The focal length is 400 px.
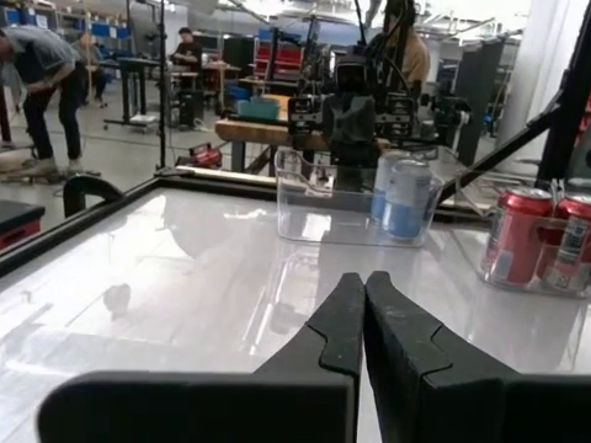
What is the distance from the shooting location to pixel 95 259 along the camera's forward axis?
0.51 meters

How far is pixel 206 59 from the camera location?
4.60m

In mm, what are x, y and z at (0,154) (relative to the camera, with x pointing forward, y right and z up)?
(3808, -2649, 604)

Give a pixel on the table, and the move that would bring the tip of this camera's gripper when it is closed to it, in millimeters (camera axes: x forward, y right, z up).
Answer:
[216, 289], offset (355, -109, -58)

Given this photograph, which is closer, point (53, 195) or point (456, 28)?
point (53, 195)

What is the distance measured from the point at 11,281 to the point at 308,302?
0.32 metres

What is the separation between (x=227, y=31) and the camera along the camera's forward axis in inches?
178.27

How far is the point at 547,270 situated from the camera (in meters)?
0.50

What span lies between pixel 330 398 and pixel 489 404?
17mm

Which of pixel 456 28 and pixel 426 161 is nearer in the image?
pixel 426 161

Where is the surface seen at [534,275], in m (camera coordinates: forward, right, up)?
(0.503, 0.319, -0.071)

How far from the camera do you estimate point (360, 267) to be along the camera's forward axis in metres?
0.54

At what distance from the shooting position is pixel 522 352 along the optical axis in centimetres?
38.3

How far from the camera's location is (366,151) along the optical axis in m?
0.70

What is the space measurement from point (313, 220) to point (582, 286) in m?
0.41

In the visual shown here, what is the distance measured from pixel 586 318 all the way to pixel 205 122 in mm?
4771

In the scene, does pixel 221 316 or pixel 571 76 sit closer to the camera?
pixel 221 316

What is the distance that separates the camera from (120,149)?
14.032 ft
